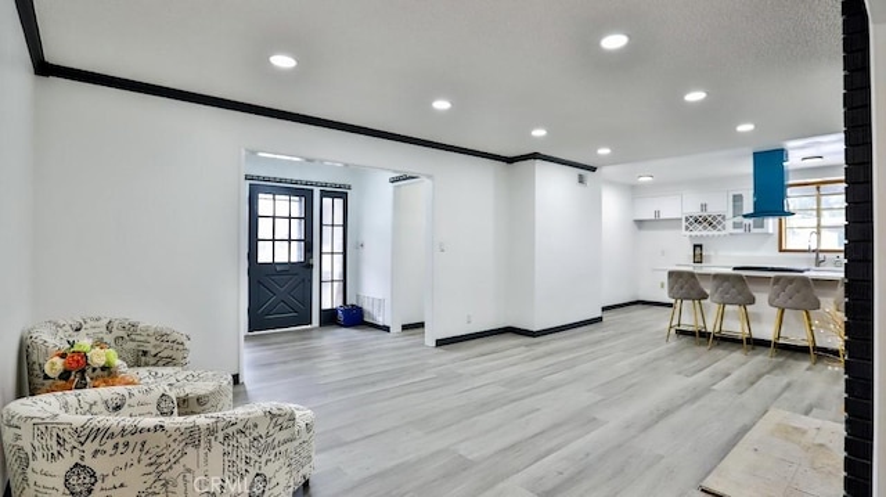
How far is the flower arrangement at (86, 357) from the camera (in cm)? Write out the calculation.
Endpoints: (43, 366), (116, 351)
Physical size ~ 34.6 cm
Size in pixels = sqrt((116 - 43)**2 + (366 - 351)**2) = 75 px
Focal length ~ 440 px
Distance from the camera = focal length * physical size / size in pixels = 440 * 34.6 / 75 = 203.0 cm
